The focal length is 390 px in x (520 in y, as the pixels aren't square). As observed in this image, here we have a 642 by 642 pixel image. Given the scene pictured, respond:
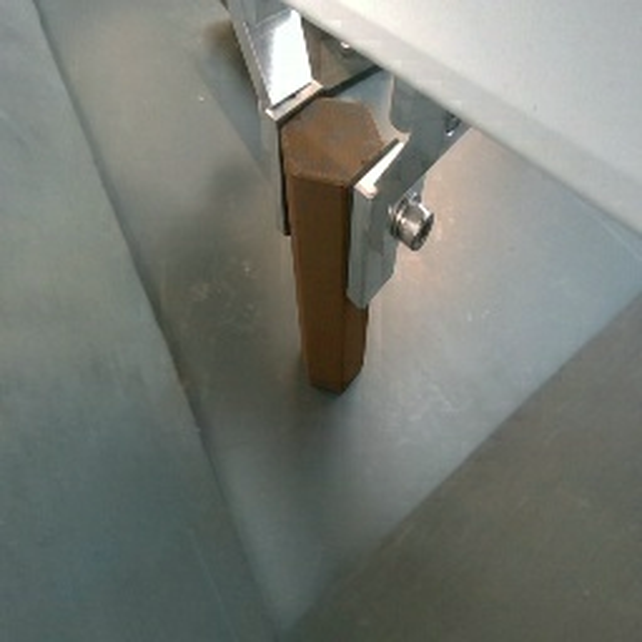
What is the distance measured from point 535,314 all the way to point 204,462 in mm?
180

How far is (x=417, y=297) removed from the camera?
0.716 ft

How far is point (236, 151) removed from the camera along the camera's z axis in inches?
10.59

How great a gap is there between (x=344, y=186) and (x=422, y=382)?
0.357 ft

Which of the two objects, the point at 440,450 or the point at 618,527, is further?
the point at 440,450

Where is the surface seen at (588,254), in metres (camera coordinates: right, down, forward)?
(0.161, -0.029, 0.227)

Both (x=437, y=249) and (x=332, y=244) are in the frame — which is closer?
(x=332, y=244)

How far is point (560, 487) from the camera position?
13.8 cm

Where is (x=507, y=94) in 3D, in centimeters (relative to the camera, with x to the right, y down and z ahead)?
(3.3, -2.9, 6.7)

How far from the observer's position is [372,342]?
0.207 m

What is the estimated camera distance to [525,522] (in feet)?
0.440

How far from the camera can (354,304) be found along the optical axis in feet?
0.513

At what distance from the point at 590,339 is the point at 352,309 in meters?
0.131

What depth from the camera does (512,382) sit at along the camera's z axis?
19.6 centimetres

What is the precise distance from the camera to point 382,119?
27.9cm

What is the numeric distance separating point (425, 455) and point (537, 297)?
0.098m

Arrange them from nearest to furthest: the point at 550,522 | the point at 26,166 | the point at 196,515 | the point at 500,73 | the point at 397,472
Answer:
the point at 500,73 < the point at 550,522 < the point at 196,515 < the point at 397,472 < the point at 26,166

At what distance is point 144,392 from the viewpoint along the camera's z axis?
0.557 feet

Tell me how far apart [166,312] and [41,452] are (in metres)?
0.096

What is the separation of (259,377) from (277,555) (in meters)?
0.065

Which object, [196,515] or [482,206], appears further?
[482,206]

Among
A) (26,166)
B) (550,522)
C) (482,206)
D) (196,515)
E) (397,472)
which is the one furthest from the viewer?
(482,206)

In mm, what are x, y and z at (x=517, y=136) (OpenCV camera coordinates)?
(35, -24, 67)
